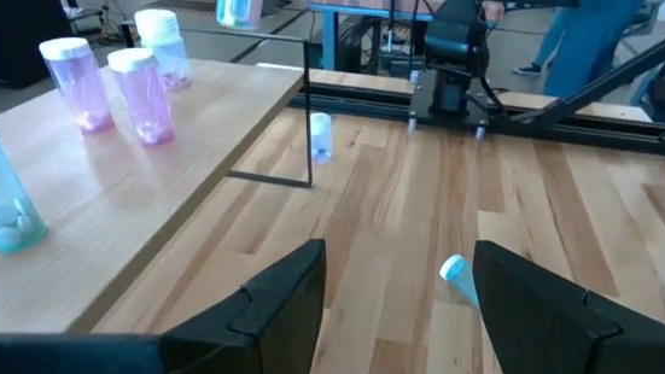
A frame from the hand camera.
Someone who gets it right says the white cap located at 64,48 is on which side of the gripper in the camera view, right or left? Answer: Left
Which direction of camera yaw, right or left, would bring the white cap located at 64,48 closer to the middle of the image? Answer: Left
